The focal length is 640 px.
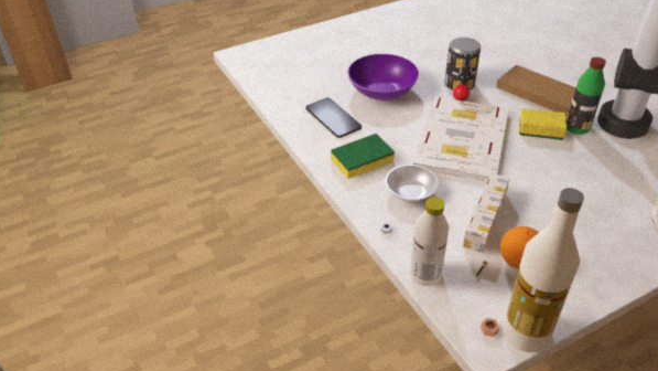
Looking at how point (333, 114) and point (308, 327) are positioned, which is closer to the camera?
point (333, 114)

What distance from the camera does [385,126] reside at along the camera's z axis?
1.440 meters

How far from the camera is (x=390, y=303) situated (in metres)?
2.214

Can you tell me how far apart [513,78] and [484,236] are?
1.834 feet

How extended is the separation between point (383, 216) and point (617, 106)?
59.2 cm

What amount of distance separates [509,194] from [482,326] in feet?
1.114

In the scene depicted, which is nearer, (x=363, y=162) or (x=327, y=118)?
(x=363, y=162)

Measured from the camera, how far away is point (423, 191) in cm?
127.2

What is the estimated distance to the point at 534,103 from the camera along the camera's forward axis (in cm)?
149.8

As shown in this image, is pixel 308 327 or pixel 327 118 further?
pixel 308 327

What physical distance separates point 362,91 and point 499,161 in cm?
35.3

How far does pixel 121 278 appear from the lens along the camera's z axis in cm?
231.5

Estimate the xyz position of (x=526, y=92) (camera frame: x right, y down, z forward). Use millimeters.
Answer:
(461, -217, 1496)

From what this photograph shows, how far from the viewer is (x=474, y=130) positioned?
1.397 meters

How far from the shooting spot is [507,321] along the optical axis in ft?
3.273

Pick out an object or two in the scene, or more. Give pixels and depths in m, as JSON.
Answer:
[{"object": "sponge", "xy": [362, 156], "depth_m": 1.318}, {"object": "bowl", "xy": [383, 75], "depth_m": 1.577}, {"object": "box", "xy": [486, 213], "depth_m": 1.165}]

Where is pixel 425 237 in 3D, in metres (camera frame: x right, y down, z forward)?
(0.156, 0.084, 1.022)

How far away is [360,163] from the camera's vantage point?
1.300 m
